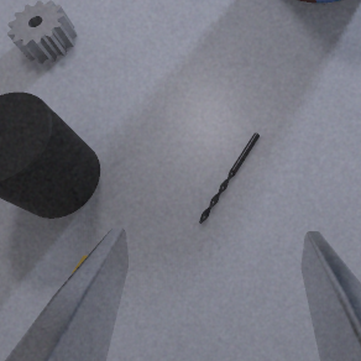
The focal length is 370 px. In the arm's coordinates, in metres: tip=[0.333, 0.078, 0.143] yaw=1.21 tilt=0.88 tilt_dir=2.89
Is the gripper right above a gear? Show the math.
Gear: pixel (43, 36)
Spot straight below the gripper: (230, 270)
Error right in the picture ≈ -0.120 m
Error up in the picture ≈ 0.141 m
Picture right, in the arm's axes = (cos(yaw), sin(yaw)) = (cos(1.21), sin(1.21)) = (0.353, 0.936)
Picture up, in the arm's axes = (-sin(yaw), cos(yaw)) = (-0.936, 0.353)
Move = error right × picture right + error up × picture up = -0.120 × (0.353, 0.936) + 0.141 × (-0.936, 0.353) = (-0.174, -0.063) m
Target = tip + move = (0.333, 0.078) + (-0.174, -0.063) = (0.159, 0.015) m
Distance to move = √((-0.174)² + (-0.063)²) = 0.185 m
Lined up (within 0.02 m)? 0.185 ≥ 0.02, so no
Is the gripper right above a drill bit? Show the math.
Drill bit: pixel (230, 176)
Spot straight below the gripper: (230, 270)
Error right in the picture ≈ 0.000 m
Error up in the picture ≈ 0.047 m
Picture right, in the arm's axes = (cos(yaw), sin(yaw)) = (cos(1.21), sin(1.21)) = (0.353, 0.936)
Picture up, in the arm's axes = (-sin(yaw), cos(yaw)) = (-0.936, 0.353)
Move = error right × picture right + error up × picture up = 0.000 × (0.353, 0.936) + 0.047 × (-0.936, 0.353) = (-0.044, 0.017) m
Target = tip + move = (0.333, 0.078) + (-0.044, 0.017) = (0.289, 0.095) m
Distance to move = √((-0.044)² + 0.017²) = 0.047 m
Lined up (within 0.02 m)? 0.047 ≥ 0.02, so no
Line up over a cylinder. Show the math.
Cylinder: pixel (25, 156)
Spot straight below the gripper: (230, 270)
Error right in the picture ≈ -0.083 m
Error up in the picture ≈ 0.039 m
Picture right, in the arm's axes = (cos(yaw), sin(yaw)) = (cos(1.21), sin(1.21)) = (0.353, 0.936)
Picture up, in the arm's axes = (-sin(yaw), cos(yaw)) = (-0.936, 0.353)
Move = error right × picture right + error up × picture up = -0.083 × (0.353, 0.936) + 0.039 × (-0.936, 0.353) = (-0.066, -0.064) m
Target = tip + move = (0.333, 0.078) + (-0.066, -0.064) = (0.267, 0.014) m
Distance to move = √((-0.066)² + (-0.064)²) = 0.092 m
Lined up before moving (within 0.02 m)? 0.092 ≥ 0.02, so no
